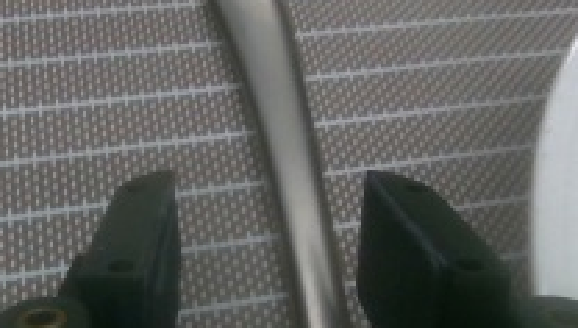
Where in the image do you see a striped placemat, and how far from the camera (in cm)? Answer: (23, 129), 12.7 cm
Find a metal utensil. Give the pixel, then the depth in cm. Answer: (293, 148), 13.5 cm
